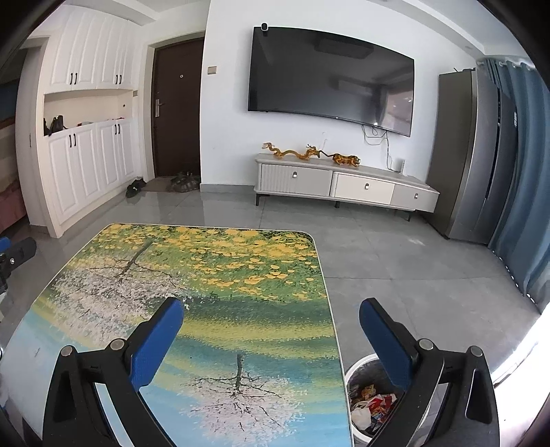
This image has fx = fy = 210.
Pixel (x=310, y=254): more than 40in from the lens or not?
No
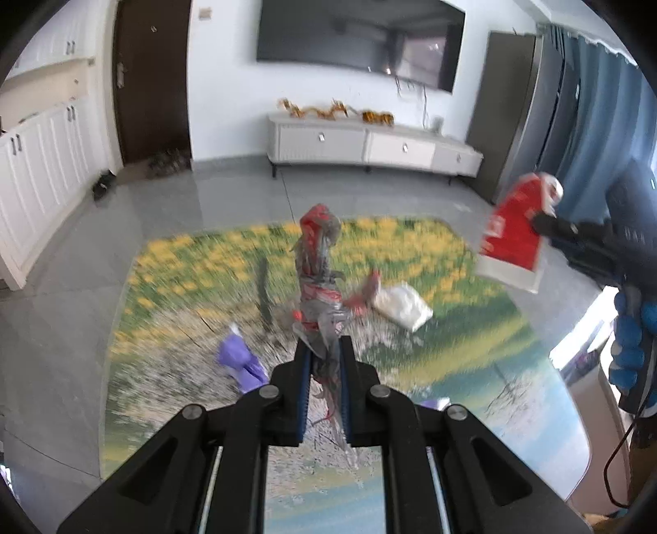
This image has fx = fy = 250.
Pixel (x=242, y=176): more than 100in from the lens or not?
No
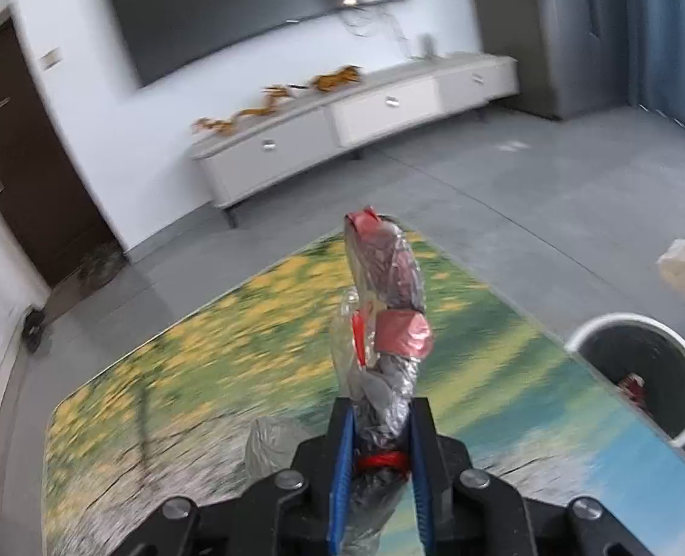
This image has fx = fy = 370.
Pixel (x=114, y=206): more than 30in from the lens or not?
Yes
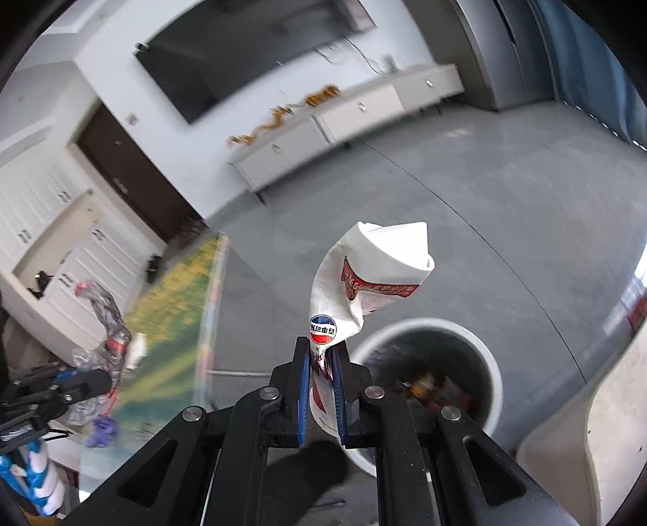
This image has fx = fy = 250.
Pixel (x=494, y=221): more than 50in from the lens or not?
No
